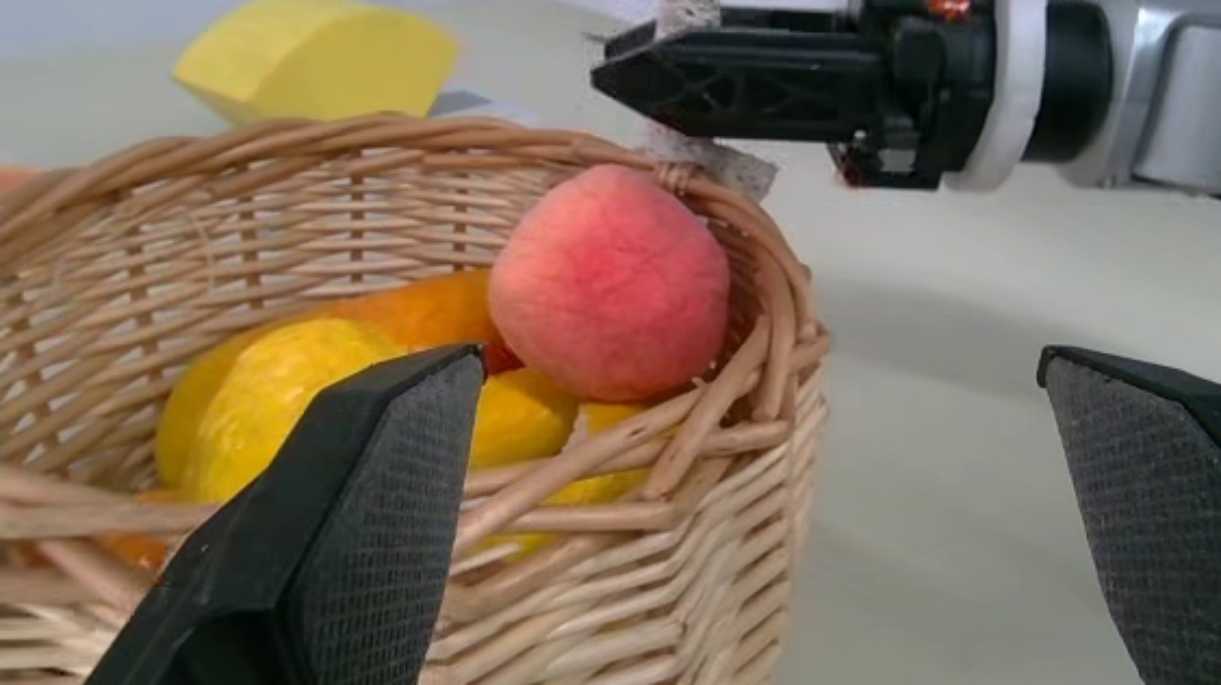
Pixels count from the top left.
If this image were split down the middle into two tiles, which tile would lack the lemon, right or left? right
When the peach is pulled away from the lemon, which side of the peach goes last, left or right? left
